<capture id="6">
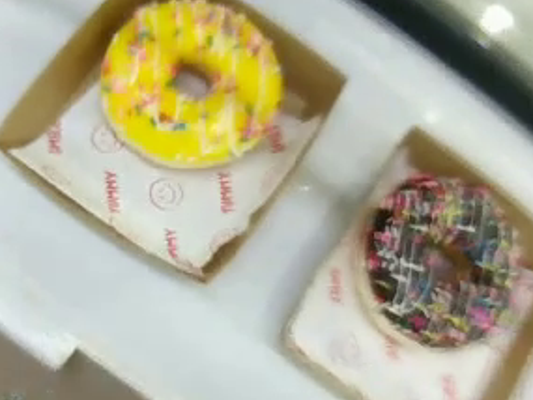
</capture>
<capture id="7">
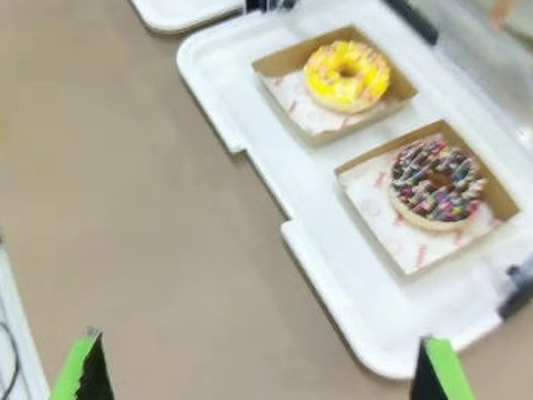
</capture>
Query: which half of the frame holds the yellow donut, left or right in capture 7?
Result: right
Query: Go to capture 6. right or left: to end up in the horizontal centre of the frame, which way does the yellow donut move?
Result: right
